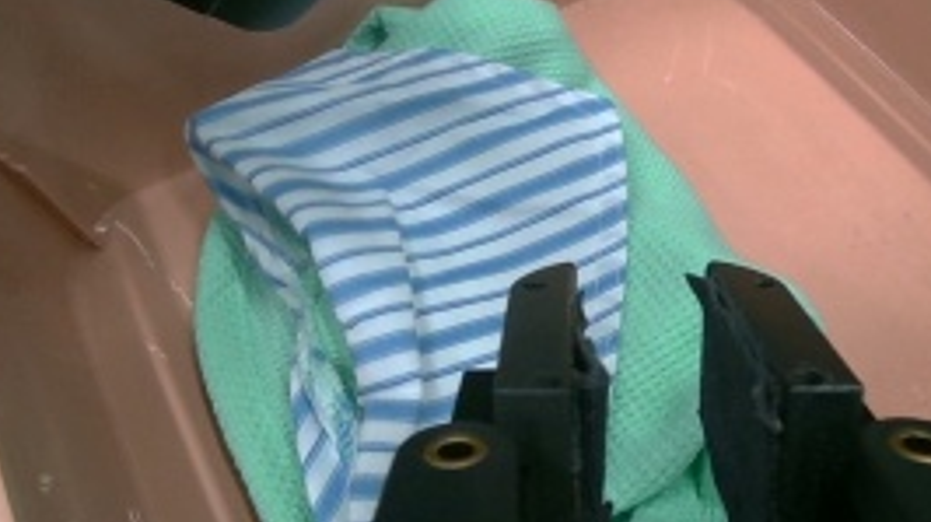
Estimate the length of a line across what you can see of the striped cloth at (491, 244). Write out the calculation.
True size ≈ 8.4 cm
Opposite edges: (293, 311), (625, 199)
Size in the image = √((625 − 293)² + (311 − 199)²) = 350 px
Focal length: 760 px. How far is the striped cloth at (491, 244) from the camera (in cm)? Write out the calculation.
Depth = focal length × true size ÷ size in the image = 760 × 8.4 ÷ 350 = 18.2 cm
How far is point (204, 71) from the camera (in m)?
0.207
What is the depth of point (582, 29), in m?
0.255
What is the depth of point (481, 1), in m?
0.203
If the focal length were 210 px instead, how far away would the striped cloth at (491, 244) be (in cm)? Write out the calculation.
Depth = focal length × true size ÷ size in the image = 210 × 8.4 ÷ 350 = 5.0 cm
